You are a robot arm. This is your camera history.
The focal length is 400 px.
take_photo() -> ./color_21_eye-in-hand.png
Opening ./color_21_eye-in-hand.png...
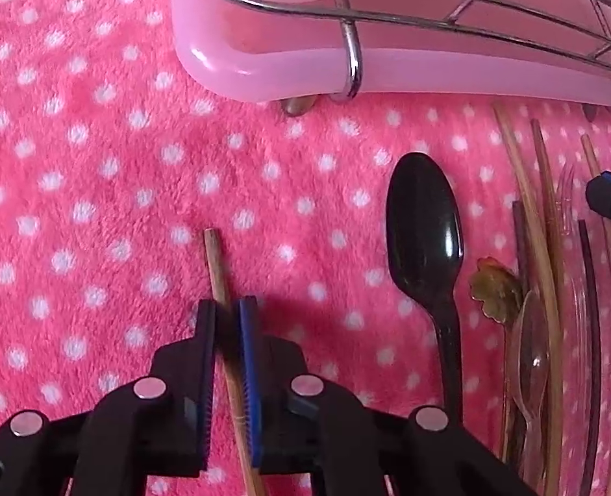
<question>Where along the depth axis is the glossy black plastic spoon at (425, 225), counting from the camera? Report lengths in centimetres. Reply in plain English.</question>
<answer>Its depth is about 13.5 cm.</answer>
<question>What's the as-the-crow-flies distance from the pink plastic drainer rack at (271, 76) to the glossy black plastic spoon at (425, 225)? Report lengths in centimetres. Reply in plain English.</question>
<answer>7.1 cm or so.</answer>
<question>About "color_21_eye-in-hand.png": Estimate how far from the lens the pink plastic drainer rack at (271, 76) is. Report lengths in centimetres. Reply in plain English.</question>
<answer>That's 10.6 cm.</answer>
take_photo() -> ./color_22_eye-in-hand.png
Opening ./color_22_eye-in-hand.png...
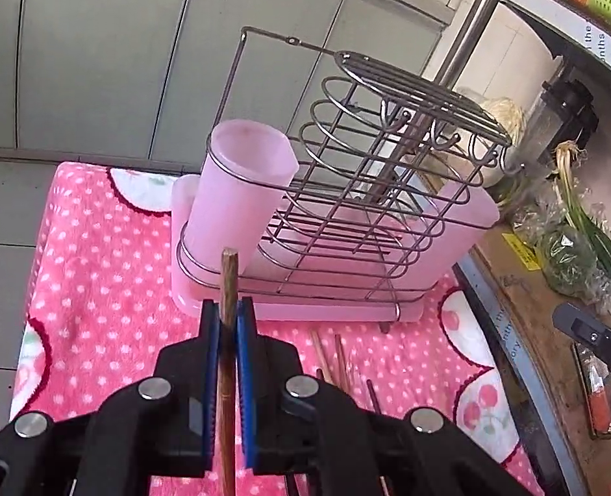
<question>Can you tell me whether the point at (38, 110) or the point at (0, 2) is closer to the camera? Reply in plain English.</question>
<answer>Looks like the point at (0, 2).</answer>
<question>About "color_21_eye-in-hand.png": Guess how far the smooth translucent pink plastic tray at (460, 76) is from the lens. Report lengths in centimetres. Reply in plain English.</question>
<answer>Depth: 12.4 cm.</answer>
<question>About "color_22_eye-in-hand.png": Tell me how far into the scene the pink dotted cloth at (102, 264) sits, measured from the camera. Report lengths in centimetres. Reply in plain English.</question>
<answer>32.6 cm, roughly.</answer>
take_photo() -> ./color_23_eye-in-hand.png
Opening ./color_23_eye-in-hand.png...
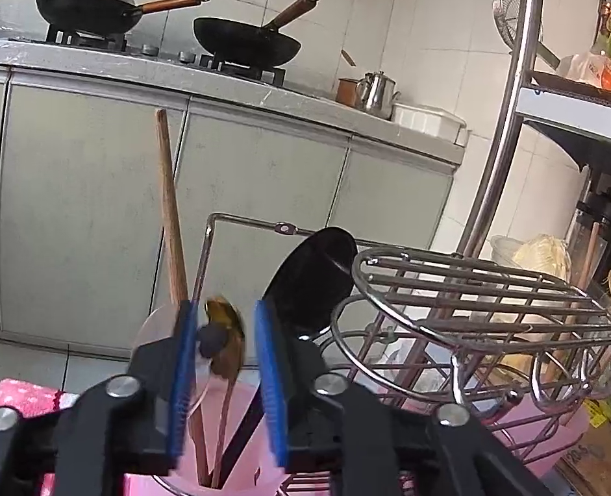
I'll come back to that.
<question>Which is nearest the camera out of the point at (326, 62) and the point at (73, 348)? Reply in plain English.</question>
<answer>The nearer one is the point at (73, 348).</answer>
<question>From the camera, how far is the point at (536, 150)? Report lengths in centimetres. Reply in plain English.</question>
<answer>Depth: 86.3 cm.</answer>
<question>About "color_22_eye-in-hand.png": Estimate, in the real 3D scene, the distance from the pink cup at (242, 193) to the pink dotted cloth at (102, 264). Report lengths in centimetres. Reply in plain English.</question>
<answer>It's about 16.6 cm.</answer>
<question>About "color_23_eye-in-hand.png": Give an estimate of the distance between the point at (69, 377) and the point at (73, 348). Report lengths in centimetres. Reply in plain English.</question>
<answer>Roughly 8.9 cm.</answer>
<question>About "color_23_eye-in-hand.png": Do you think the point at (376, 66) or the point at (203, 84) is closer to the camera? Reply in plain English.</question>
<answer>Going with the point at (203, 84).</answer>
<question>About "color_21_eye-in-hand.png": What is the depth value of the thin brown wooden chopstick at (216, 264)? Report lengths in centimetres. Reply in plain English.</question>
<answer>It's 12.4 cm away.</answer>
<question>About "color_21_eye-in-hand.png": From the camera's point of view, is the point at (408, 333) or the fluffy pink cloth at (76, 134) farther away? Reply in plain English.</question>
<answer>The point at (408, 333) is the farther one.</answer>
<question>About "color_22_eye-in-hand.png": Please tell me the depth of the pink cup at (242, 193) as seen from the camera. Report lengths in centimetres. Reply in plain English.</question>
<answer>Depth: 25.3 cm.</answer>
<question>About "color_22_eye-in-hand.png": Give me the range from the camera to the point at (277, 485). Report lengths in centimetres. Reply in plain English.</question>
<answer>Around 27.2 cm.</answer>
